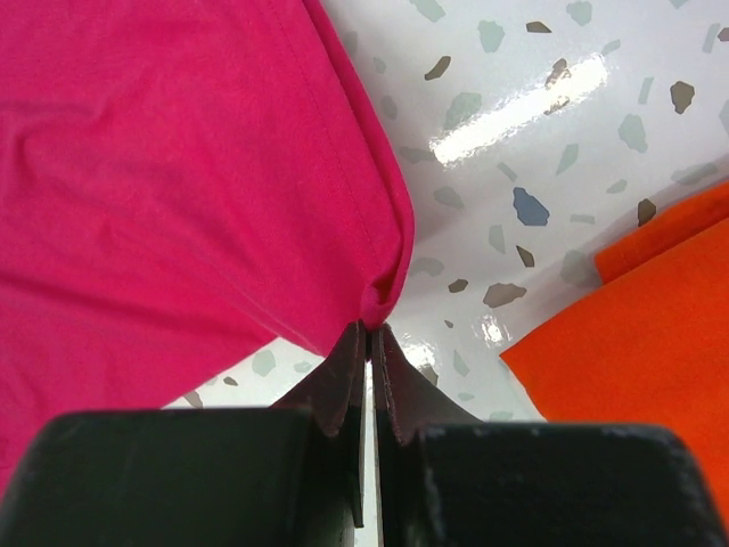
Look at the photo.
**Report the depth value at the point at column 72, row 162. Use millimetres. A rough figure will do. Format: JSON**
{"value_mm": 266}

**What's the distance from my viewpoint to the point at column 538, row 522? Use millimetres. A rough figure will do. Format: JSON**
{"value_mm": 29}

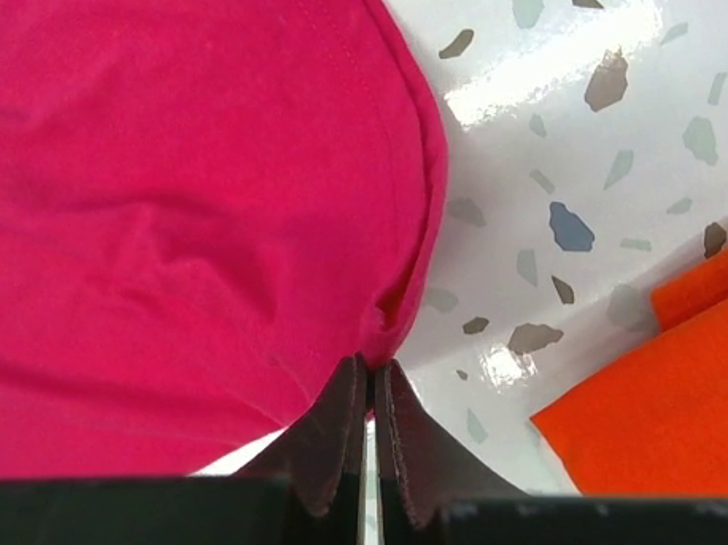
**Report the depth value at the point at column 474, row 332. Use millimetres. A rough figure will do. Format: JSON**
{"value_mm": 245}

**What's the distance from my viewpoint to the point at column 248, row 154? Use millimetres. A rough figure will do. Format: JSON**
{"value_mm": 256}

